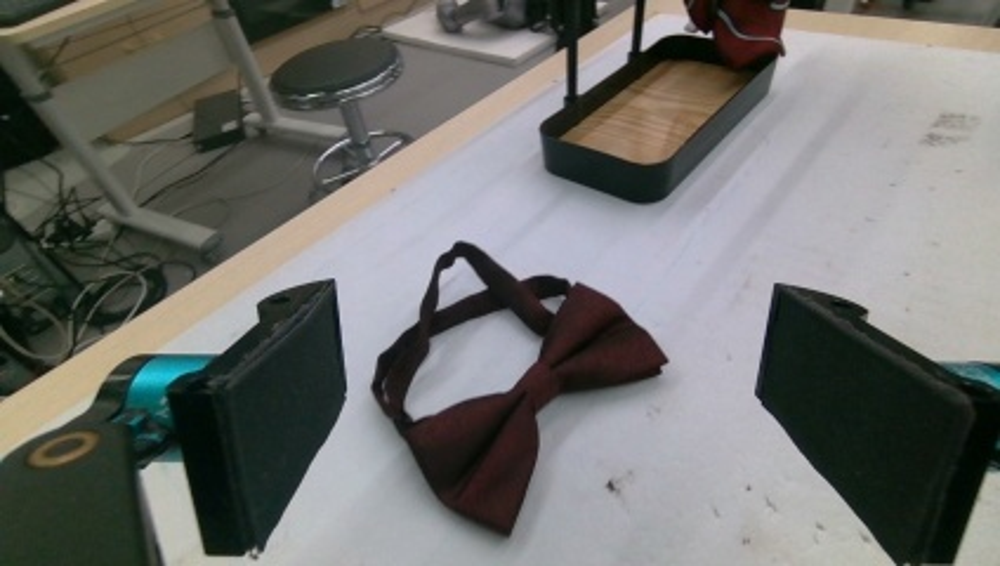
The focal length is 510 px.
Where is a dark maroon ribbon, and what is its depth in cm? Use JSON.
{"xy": [472, 442], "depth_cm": 21.1}
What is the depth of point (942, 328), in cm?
23.8
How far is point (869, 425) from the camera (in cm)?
7.0
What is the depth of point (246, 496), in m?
0.07
